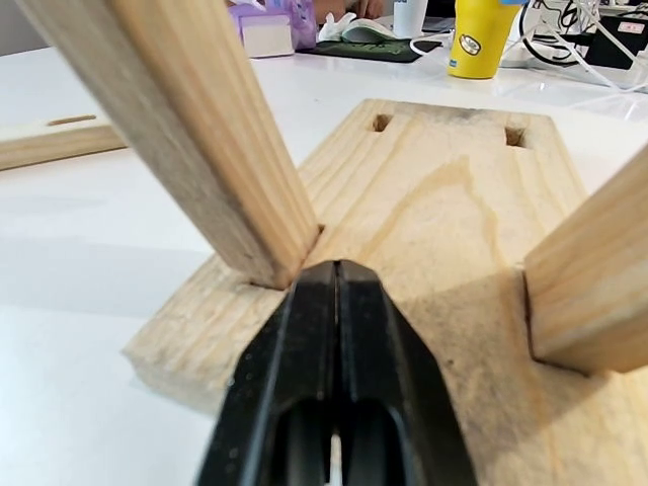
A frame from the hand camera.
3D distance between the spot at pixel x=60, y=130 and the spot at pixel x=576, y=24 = 70 cm
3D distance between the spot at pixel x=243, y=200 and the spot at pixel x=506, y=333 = 8 cm
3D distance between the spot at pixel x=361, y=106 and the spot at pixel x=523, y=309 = 18 cm
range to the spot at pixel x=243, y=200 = 8 cm
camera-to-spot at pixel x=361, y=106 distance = 22 cm
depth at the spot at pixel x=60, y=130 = 22 cm
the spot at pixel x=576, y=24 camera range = 48 cm
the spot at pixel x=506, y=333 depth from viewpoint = 9 cm
